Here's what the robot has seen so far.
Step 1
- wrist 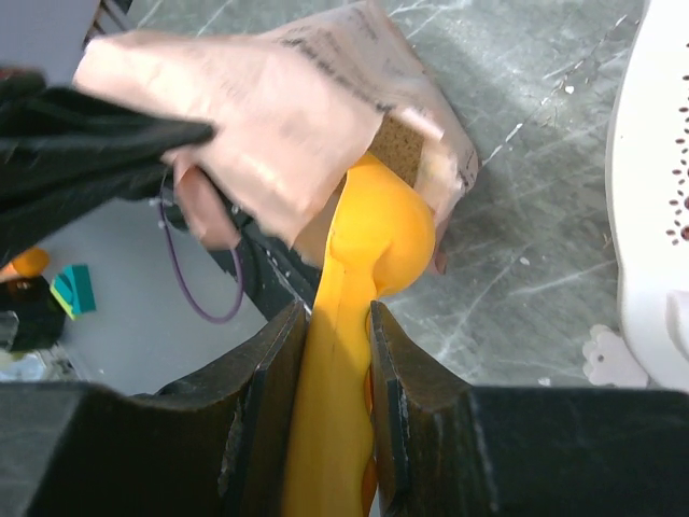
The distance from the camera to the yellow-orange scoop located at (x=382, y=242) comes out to 6.8 in.
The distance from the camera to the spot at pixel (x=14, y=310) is 25.5 in.
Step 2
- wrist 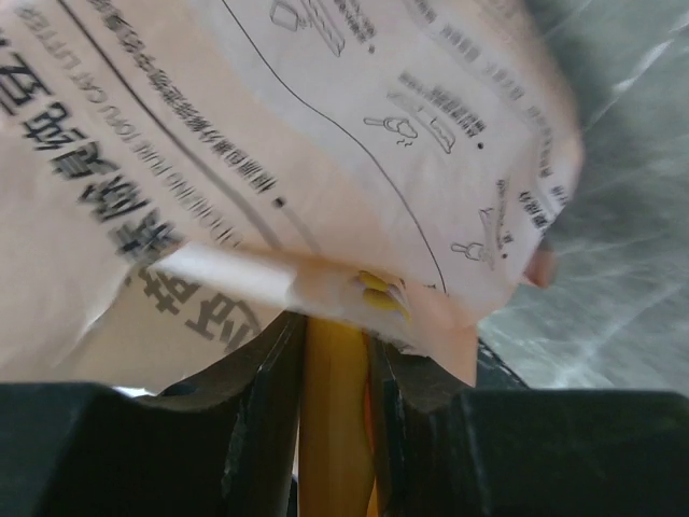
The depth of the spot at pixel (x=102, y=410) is 1.4 in.
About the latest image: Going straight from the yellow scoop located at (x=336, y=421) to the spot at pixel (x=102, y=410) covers 3.5 in.
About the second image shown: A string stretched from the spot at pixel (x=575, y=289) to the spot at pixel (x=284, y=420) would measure 7.5 in.
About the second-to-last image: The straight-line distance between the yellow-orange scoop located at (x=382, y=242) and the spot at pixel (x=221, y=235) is 2.5 in.
